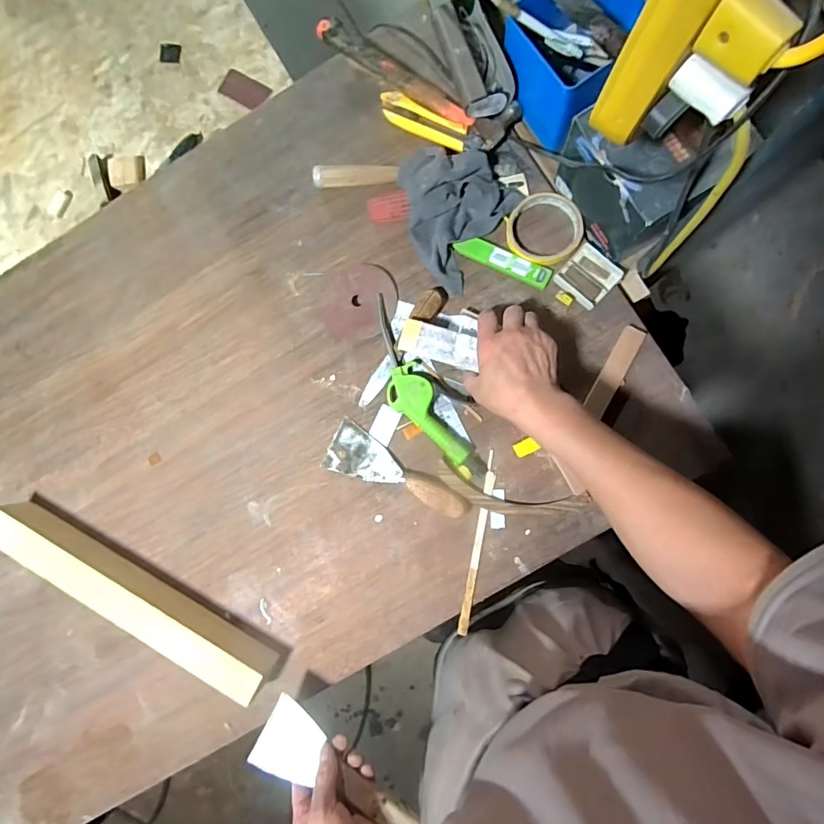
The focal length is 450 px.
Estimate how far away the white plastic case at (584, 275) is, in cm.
53.8
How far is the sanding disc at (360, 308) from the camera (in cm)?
56.6
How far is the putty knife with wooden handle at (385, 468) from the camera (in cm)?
54.5
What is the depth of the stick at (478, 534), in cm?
53.3
